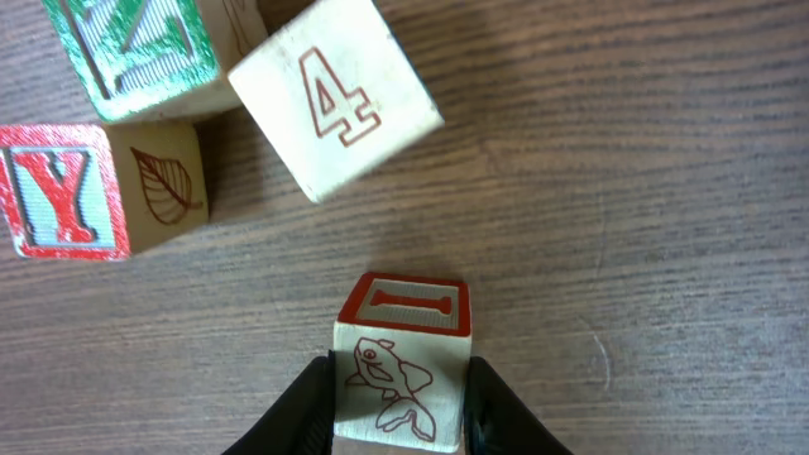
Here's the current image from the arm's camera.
Prompt: When handing tools across in bottom-to-top image order, which of the fish drawing at (386, 373) or the green-print cube at (156, 49) passes over last?
Response: the green-print cube

Prompt: Does nudging the fish drawing at (386, 373) toward the right edge of the picture mean closing in on the green-print cube at (156, 49) sideways?
Response: no

Prompt: To close the gap between the green-print cube at (156, 49) and the fish drawing at (386, 373) by moving only the green-print cube at (156, 49), which way should the arm slide it in the image, left or right?
Response: right

